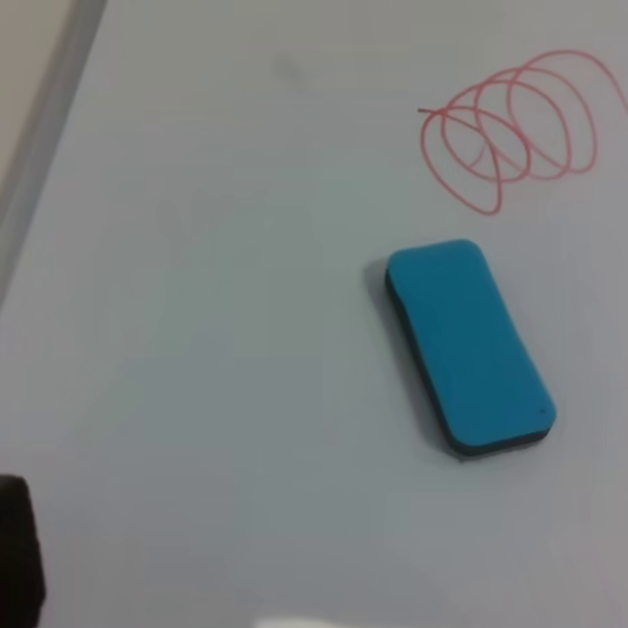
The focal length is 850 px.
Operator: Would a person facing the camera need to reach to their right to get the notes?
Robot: no
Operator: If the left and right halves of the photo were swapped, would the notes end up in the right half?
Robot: no
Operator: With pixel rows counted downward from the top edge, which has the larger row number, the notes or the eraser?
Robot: the eraser
